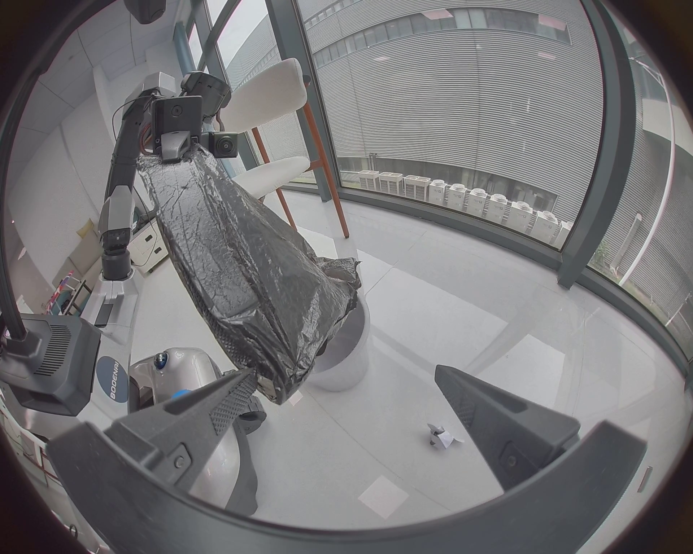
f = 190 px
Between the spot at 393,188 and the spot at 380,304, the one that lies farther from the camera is the spot at 393,188.
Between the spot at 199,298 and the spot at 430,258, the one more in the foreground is the spot at 199,298.
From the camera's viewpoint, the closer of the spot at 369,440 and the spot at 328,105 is the spot at 369,440.
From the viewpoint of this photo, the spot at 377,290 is 0.657 m away.
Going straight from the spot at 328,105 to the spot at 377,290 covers 1.161 m.
